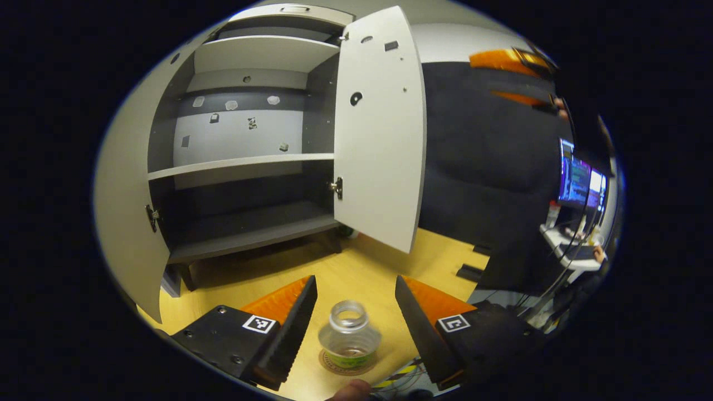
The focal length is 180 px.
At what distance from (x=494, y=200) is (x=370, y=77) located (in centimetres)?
119.1

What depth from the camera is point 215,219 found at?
0.442m

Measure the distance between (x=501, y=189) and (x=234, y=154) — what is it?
4.838 ft

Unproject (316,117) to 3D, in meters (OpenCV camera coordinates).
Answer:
(-0.134, -0.328, 0.517)

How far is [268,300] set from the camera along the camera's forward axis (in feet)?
0.310

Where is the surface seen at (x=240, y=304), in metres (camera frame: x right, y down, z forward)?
(-0.262, 0.259, 0.280)

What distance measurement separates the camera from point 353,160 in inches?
15.32

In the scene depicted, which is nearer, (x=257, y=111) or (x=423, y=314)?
(x=423, y=314)

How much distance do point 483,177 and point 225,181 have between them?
1403mm

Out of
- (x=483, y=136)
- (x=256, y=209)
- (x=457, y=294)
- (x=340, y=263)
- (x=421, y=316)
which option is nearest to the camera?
(x=421, y=316)

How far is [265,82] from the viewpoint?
45.9cm

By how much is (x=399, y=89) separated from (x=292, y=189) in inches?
21.40

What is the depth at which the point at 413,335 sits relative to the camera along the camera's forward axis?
0.259 ft

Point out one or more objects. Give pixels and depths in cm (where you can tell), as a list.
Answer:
- lit screen (579, 181)
- cabinet (250, 140): 50.8 cm
- bottle (350, 336)
- yellow wooden table (357, 267): 46.3 cm
- round coaster (332, 366)

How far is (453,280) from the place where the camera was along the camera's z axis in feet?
1.226

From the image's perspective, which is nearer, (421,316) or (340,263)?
(421,316)

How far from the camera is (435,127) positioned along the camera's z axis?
2.883ft

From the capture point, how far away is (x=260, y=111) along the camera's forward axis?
19.47 inches
